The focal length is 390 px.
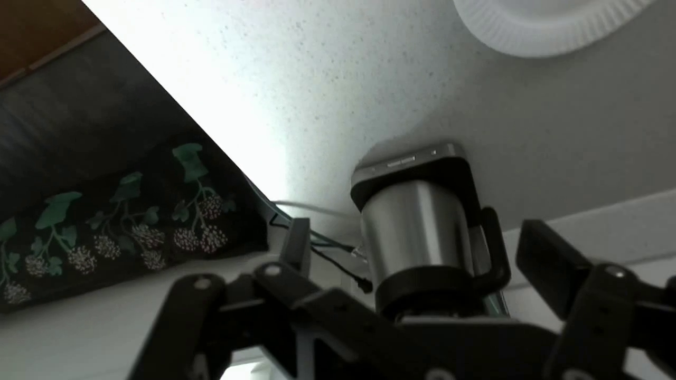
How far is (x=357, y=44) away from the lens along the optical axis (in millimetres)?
430

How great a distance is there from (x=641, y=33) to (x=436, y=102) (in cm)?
22.4

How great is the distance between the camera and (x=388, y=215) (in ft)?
1.71

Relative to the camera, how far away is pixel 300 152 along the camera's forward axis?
1.807 ft

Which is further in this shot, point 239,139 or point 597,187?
point 597,187

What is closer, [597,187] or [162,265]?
[597,187]

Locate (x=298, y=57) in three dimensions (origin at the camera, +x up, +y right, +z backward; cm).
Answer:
(15.4, -4.9, -44.3)

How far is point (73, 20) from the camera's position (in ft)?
4.24

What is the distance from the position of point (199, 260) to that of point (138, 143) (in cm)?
35.6

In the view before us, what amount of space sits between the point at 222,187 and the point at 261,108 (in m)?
0.51

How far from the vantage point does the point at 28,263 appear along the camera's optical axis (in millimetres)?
1082

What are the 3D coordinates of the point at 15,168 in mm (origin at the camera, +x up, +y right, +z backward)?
(66, -927, -1102)

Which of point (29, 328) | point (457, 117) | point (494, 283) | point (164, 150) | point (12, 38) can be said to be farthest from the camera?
point (12, 38)

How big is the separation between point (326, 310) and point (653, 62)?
536 millimetres

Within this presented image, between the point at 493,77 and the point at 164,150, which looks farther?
the point at 164,150

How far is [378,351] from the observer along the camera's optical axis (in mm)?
76

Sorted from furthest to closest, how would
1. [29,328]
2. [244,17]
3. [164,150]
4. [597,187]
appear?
[29,328] > [164,150] > [597,187] > [244,17]

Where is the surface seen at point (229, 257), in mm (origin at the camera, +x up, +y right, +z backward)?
(-168, -284, -986)

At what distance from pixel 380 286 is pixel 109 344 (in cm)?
85.4

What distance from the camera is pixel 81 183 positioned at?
3.735ft

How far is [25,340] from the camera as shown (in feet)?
3.63

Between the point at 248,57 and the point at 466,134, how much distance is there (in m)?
0.30

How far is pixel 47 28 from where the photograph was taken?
131.5cm
